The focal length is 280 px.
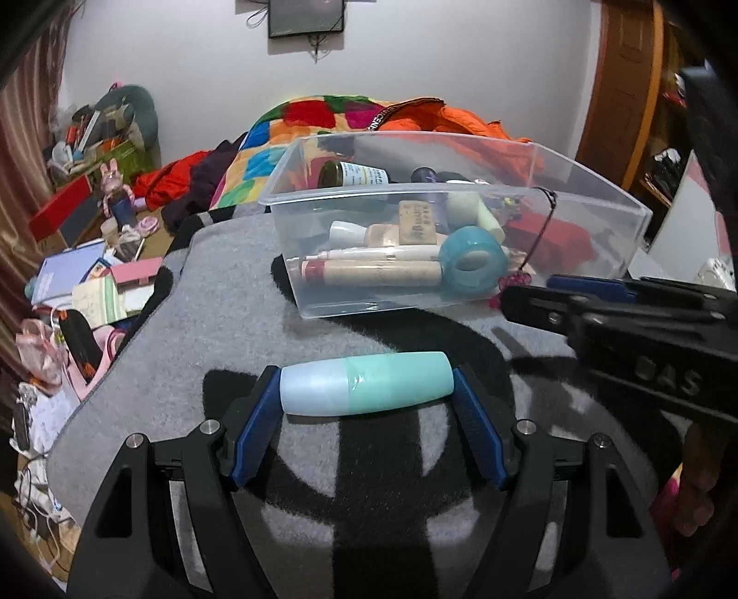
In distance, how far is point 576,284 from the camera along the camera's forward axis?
0.416ft

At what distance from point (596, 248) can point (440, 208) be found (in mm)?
126

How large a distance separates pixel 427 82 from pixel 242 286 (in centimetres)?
180.6

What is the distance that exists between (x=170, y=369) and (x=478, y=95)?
2056 mm

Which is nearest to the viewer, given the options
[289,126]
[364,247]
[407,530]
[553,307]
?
[407,530]

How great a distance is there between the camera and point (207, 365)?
0.420ft

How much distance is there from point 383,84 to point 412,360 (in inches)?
69.72

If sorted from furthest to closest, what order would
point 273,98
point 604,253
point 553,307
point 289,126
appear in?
1. point 273,98
2. point 289,126
3. point 604,253
4. point 553,307

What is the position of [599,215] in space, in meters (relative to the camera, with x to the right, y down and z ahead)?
(0.139, -0.050, 0.124)

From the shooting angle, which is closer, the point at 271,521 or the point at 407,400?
the point at 271,521

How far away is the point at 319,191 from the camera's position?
10.6cm

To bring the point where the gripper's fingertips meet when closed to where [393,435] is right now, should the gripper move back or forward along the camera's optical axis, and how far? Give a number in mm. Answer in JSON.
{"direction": "back", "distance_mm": 27}

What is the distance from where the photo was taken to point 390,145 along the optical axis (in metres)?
0.23

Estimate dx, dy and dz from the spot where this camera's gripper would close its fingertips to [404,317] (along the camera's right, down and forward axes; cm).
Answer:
(1.9, -2.4, 2.4)

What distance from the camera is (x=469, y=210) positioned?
0.12 metres

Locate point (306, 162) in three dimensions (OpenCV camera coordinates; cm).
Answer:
(-5.7, -12.2, 23.3)

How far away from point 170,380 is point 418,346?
5.25 inches

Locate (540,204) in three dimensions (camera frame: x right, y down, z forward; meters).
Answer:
(0.085, -0.046, 0.118)

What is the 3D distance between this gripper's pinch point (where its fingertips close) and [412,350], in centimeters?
2.4

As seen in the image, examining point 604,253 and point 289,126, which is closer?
point 604,253

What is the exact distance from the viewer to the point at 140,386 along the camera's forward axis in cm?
11.4

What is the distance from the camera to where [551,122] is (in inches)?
61.19

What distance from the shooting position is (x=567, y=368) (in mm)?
123

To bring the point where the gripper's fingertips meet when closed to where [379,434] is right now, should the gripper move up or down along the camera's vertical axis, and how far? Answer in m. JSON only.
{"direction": "down", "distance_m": 0.020}

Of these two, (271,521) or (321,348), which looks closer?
(271,521)

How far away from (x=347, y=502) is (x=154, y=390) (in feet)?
0.37

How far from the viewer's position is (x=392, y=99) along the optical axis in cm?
141.4
